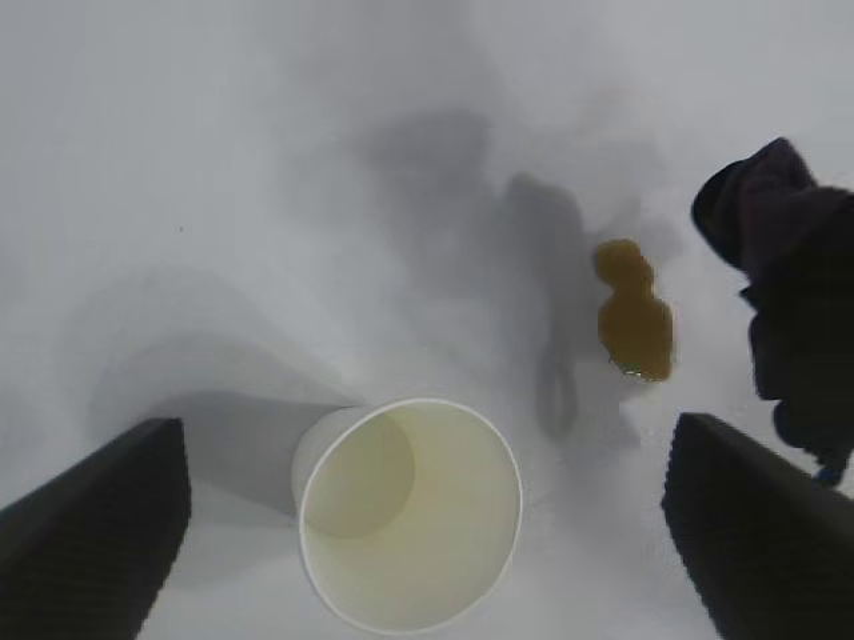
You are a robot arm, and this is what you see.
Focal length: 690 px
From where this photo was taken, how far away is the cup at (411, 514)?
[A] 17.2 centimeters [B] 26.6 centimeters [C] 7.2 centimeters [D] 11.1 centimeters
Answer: [B]
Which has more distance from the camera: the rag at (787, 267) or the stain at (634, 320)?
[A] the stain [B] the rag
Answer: [A]
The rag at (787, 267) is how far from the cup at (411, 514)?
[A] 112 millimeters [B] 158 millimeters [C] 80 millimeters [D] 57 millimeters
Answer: [B]
